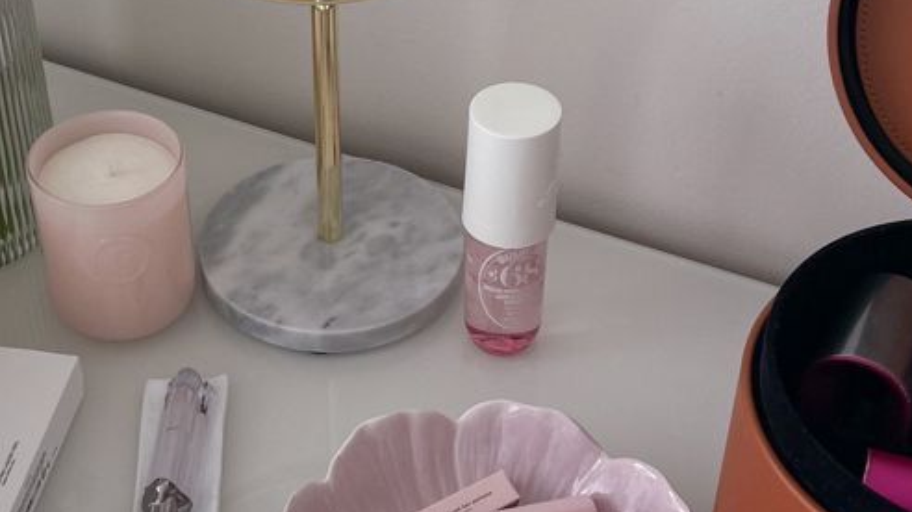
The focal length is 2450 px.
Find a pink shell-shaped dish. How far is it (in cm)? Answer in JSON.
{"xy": [536, 470], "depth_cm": 94.1}
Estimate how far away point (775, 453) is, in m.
0.815
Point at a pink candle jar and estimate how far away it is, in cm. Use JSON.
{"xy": [114, 223], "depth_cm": 97.8}
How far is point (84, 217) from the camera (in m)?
0.978
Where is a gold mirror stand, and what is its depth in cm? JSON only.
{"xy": [330, 197], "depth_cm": 104.3}
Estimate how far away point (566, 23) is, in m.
1.041
